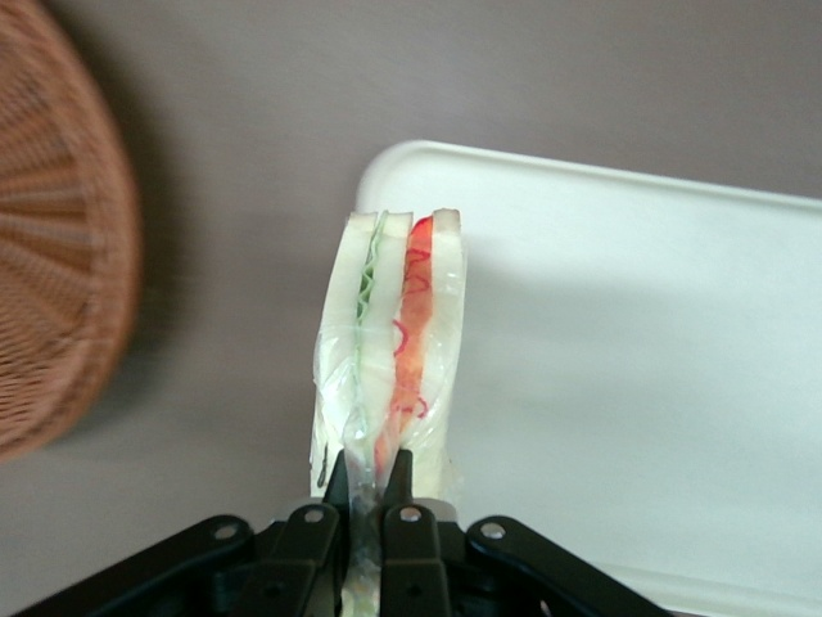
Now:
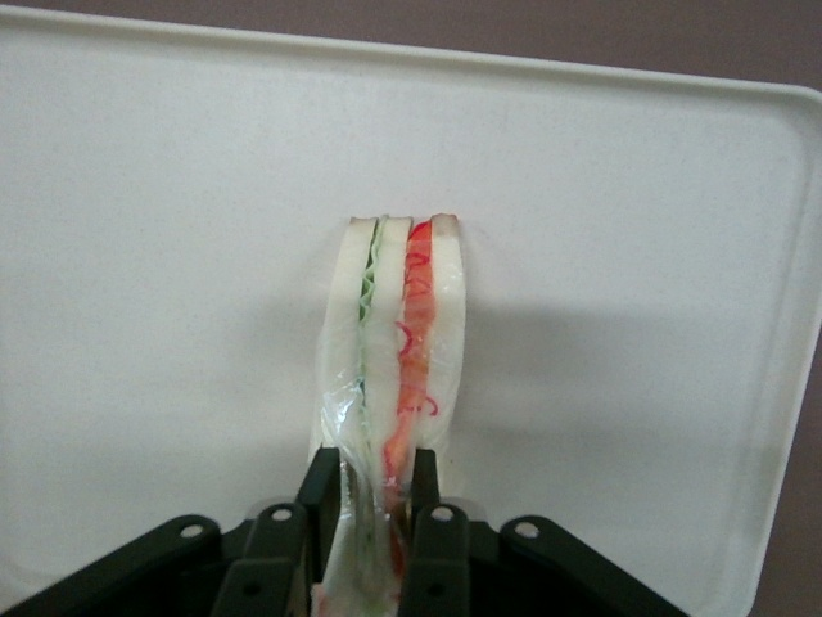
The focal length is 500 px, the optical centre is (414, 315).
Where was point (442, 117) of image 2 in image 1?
[736, 231]
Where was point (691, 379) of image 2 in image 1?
out of view
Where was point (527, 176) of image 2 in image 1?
[793, 278]
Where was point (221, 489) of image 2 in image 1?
[513, 479]
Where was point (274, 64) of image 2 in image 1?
[617, 185]
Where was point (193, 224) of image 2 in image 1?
[533, 293]
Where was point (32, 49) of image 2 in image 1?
[446, 165]
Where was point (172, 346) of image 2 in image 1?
[500, 377]
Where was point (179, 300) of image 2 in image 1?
[512, 345]
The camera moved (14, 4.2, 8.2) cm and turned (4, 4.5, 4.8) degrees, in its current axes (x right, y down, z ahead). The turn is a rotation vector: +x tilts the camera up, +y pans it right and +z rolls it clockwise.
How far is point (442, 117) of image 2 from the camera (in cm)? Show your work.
Same point in image 1: (736, 231)
Lens distortion: small
Corrected for the turn = (736, 231) rotated by (-4, -4.5, -4.8) degrees = (674, 246)
Disparity in x = 674 - 442 = 232 px
Pixels from centre = 674 - 414 = 260 px
Depth = (focal length * move right - pixels from centre * move ahead) / disparity = (500 * 14 - 260 * 8.2) / 232 = (7000 - 2132) / 232 = 4868 / 232 = 21.0 cm
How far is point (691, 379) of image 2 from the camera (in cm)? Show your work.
Same point in image 1: out of view, so can't triangulate
Depth ~ 23.1 cm
